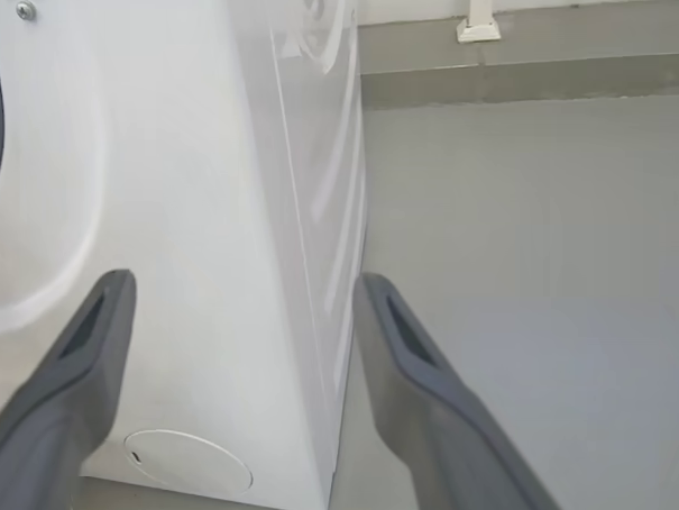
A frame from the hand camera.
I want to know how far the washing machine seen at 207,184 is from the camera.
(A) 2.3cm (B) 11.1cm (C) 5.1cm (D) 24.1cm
D
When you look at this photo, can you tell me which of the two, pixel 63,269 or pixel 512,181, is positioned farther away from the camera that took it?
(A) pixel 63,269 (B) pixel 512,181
B
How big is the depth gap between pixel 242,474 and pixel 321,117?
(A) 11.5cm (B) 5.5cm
B
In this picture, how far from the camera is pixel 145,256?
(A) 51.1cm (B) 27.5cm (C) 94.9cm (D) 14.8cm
B
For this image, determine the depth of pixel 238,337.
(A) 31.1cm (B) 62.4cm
A
